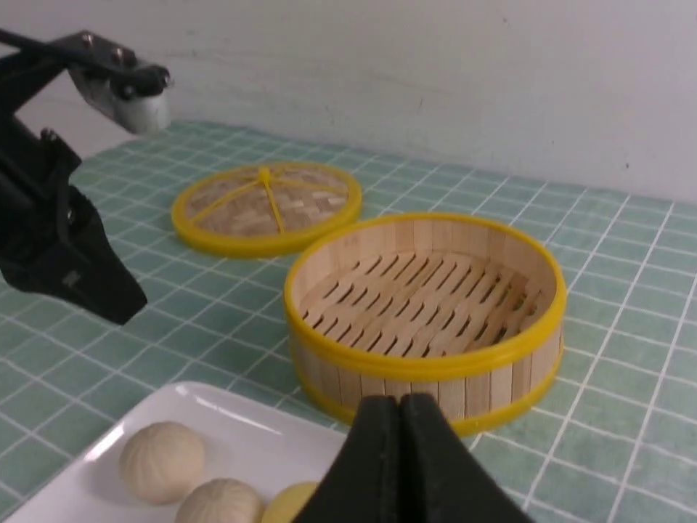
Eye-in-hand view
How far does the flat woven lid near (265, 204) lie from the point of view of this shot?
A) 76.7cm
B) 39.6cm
A) 76.7cm
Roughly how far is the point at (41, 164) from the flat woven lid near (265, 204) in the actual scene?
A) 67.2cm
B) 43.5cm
B) 43.5cm
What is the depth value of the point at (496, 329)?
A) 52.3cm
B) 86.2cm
A) 52.3cm
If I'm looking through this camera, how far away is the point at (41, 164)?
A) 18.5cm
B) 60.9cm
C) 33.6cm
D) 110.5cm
C) 33.6cm
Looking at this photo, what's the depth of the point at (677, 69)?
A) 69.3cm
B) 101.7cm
A) 69.3cm
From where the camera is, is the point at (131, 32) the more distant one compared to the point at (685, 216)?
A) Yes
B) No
A) Yes
